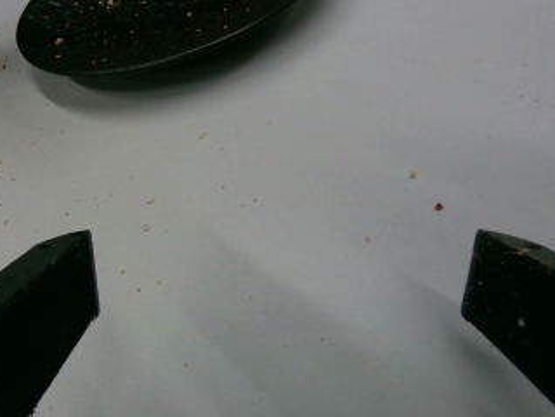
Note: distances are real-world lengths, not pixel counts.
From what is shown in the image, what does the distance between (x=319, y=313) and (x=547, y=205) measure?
7.9 centimetres

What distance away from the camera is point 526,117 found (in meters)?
0.147

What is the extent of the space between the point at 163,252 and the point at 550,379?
114mm

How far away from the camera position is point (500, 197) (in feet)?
0.426

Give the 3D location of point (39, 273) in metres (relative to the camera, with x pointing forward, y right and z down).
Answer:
(0.065, -0.043, 0.012)

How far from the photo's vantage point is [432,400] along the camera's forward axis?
0.325 ft

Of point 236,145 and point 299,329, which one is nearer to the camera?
point 299,329

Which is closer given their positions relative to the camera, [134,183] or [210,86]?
[134,183]

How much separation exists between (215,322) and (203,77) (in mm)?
134

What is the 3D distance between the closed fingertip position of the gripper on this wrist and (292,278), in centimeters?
2.1

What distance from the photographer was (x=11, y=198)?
0.552 ft

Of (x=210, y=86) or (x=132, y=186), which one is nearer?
(x=132, y=186)

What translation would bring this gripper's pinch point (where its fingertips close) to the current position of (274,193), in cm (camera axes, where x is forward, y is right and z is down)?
(3.3, 0.0, -1.2)

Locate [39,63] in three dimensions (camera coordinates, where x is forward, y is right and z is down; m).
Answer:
(0.196, -0.131, -0.080)

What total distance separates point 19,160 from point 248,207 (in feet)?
0.433

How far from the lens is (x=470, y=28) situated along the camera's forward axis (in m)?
0.182

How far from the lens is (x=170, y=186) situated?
157 mm

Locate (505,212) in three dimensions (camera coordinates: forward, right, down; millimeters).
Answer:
(126, 72, 1)

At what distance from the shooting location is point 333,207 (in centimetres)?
13.8

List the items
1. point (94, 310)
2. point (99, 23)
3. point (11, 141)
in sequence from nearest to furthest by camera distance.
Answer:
point (94, 310)
point (11, 141)
point (99, 23)

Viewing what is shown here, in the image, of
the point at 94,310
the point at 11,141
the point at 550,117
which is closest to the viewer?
the point at 94,310

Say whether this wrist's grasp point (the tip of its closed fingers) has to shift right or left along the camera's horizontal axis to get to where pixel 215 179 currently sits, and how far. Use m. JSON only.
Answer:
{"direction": "left", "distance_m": 0.024}

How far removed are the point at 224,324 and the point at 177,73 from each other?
145mm

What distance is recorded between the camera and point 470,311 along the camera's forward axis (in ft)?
0.298

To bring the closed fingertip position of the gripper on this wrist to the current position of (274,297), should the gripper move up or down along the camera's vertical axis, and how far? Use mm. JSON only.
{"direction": "down", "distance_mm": 22}

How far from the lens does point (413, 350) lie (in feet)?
0.350
